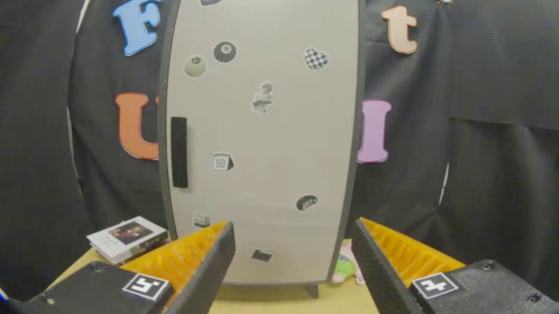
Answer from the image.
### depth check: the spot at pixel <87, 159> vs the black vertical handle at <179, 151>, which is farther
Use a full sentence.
Of the spot at pixel <87, 159> and the black vertical handle at <179, 151>, the one sitting further away is the spot at pixel <87, 159>.

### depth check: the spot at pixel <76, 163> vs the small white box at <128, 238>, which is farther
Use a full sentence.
Of the spot at pixel <76, 163> and the small white box at <128, 238>, the one sitting further away is the spot at pixel <76, 163>.

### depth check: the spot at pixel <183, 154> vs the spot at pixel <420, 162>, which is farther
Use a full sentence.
Of the spot at pixel <183, 154> and the spot at pixel <420, 162>, the one sitting further away is the spot at pixel <420, 162>.

